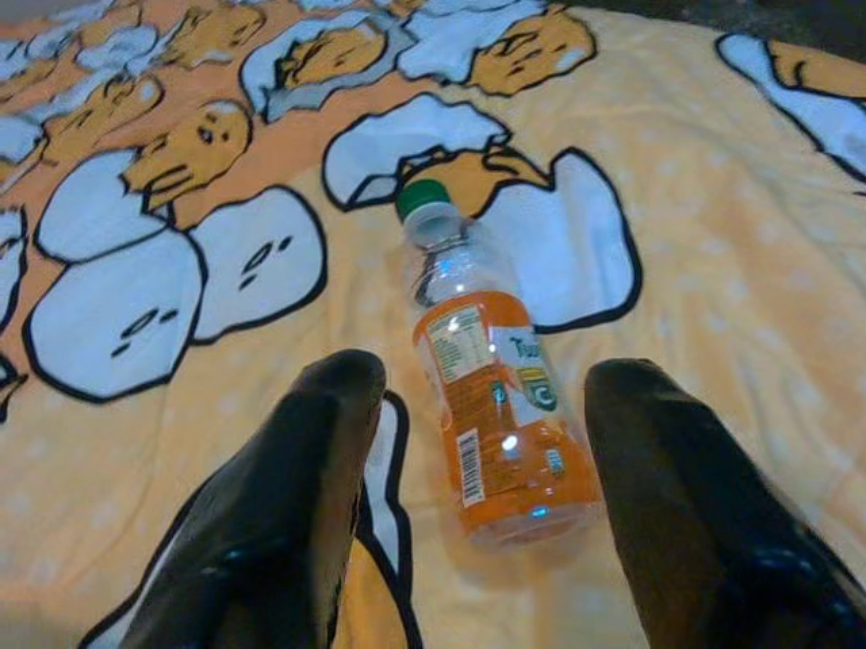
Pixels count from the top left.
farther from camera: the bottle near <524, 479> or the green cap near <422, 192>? green cap
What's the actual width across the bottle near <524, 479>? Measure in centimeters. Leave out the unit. 5.0
